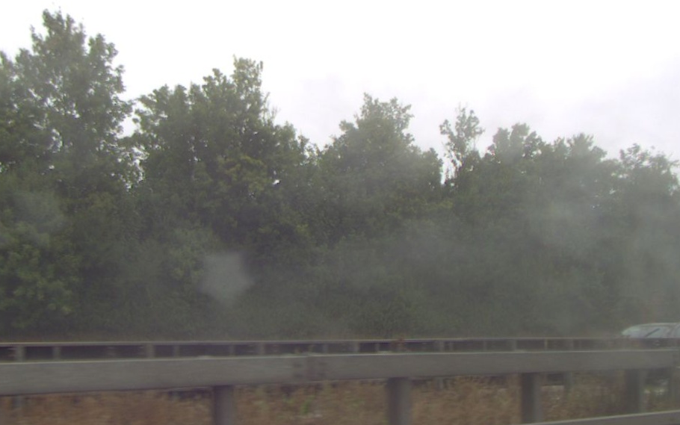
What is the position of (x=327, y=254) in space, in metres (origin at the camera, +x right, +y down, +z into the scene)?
(-0.67, 2.05, 37.41)

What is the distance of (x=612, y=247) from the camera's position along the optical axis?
51.1 m

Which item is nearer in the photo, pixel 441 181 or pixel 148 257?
pixel 148 257

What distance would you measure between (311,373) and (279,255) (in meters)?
30.6

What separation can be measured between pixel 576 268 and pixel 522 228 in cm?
415

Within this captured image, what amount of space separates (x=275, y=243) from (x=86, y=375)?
32.2 m

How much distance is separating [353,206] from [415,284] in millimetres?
5052

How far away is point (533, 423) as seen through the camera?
521cm

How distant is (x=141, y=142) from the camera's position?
35.1 metres

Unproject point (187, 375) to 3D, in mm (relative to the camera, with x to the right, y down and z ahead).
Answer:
(-820, 842, 3851)

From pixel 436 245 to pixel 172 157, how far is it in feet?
50.9

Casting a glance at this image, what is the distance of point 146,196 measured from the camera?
3224cm

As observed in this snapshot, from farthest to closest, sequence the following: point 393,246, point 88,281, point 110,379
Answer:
point 393,246, point 88,281, point 110,379

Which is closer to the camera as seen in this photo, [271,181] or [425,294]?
[271,181]

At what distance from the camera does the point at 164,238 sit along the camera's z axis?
31.6 m

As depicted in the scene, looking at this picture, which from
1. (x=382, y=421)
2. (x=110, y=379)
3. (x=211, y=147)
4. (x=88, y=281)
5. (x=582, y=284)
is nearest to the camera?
(x=110, y=379)

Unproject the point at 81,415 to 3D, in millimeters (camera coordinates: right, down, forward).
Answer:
(-1654, 1248, 4461)

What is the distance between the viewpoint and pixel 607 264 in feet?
165

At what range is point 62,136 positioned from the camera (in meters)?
32.0

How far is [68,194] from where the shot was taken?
29630 millimetres

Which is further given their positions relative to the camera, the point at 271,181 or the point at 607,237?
the point at 607,237

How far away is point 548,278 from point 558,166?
913cm

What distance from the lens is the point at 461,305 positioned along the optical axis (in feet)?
138
